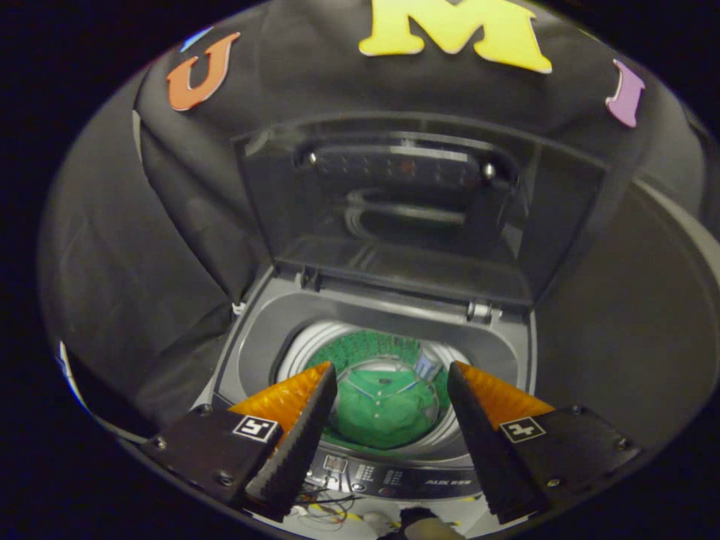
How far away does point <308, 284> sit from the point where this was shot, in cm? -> 28.0 centimeters
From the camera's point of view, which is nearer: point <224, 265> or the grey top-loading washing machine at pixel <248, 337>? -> The grey top-loading washing machine at pixel <248, 337>
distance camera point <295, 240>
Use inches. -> 11.1 inches
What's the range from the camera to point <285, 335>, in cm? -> 28.5 centimeters
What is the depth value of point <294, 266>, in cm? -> 29.1 centimeters
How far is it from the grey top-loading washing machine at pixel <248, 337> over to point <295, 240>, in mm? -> 143 millimeters
